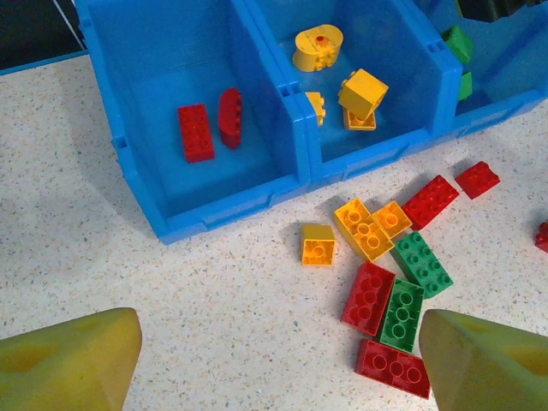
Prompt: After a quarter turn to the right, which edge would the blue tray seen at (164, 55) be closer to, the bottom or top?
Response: top

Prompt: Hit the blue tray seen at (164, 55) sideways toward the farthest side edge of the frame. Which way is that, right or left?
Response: right

